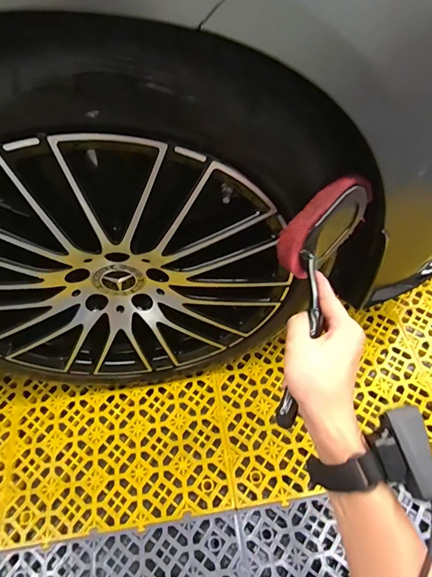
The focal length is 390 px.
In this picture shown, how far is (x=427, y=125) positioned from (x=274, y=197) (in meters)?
0.341

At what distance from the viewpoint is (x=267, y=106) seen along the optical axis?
352 millimetres

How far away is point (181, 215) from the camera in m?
0.439

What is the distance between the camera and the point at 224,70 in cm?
32.5

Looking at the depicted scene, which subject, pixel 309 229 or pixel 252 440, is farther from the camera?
pixel 252 440

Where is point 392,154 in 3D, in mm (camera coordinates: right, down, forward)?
(288, -218, 643)

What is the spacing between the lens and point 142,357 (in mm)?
700

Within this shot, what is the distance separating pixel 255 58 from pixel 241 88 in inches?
1.00

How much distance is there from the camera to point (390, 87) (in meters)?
0.605

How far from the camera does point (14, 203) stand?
489 millimetres

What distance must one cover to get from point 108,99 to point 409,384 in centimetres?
72.5

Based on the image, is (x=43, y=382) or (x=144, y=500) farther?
(x=43, y=382)

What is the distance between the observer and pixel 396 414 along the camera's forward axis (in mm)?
329

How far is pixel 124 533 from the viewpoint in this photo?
0.650 metres

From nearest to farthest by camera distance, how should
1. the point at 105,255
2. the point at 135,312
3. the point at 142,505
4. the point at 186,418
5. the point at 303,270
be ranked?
the point at 303,270 → the point at 105,255 → the point at 135,312 → the point at 142,505 → the point at 186,418

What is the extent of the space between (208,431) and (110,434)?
0.603 feet

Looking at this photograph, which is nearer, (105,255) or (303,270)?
(303,270)

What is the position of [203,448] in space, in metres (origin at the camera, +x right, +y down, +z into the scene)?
(-0.022, 0.291, 0.716)

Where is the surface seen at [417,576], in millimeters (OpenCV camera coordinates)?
(148, 211, 289)

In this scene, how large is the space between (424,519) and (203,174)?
638 mm

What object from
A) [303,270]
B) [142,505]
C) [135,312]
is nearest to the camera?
[303,270]

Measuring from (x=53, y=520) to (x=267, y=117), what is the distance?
2.323 feet

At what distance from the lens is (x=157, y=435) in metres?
0.735
